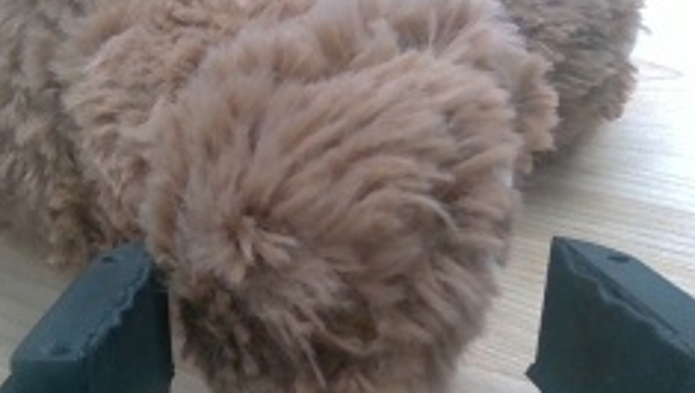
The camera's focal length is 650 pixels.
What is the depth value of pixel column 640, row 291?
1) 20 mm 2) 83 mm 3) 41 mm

2) 83 mm

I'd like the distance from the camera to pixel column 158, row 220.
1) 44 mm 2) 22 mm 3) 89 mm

3) 89 mm

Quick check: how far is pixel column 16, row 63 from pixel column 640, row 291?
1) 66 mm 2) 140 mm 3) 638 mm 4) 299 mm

2) 140 mm

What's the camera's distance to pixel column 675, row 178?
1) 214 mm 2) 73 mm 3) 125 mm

1) 214 mm

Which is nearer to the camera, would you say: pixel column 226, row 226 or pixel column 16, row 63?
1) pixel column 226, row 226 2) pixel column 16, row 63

1) pixel column 226, row 226

